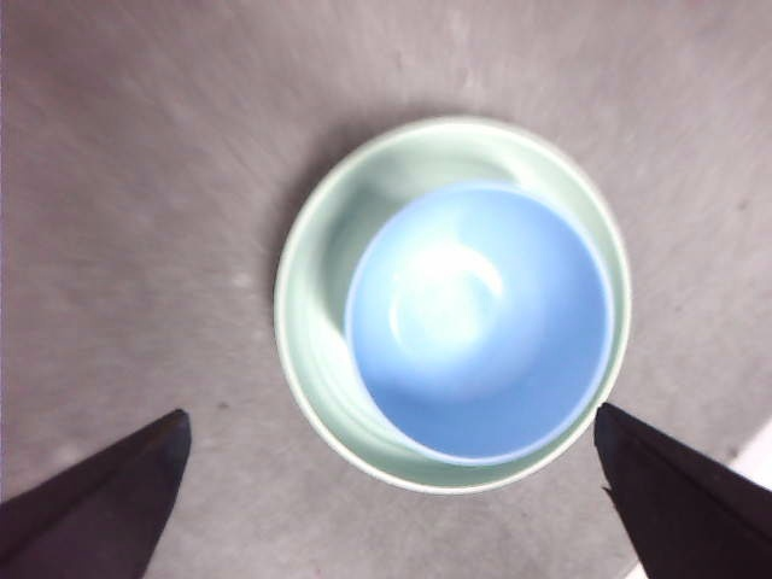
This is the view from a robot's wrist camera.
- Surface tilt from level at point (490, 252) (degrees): 52 degrees
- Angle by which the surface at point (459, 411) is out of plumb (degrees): 24 degrees
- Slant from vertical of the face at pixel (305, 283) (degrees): 50 degrees
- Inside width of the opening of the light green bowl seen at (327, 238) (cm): 19 cm
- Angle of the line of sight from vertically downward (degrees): 11 degrees
